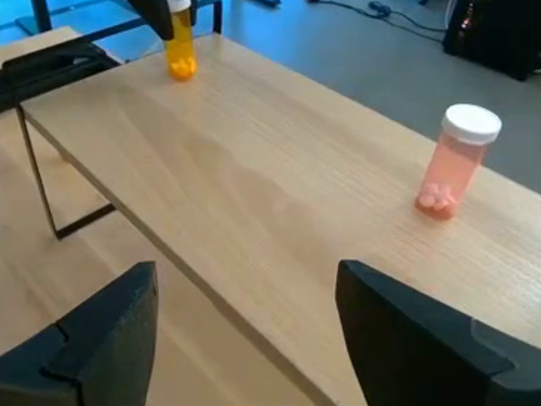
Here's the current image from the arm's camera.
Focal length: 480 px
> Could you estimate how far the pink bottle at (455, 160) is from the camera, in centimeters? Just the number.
26.6
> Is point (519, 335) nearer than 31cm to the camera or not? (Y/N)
Y.
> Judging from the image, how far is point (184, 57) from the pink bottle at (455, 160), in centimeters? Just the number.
21.9
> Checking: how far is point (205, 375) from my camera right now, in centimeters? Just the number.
35.8
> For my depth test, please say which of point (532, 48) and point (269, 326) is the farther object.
point (532, 48)
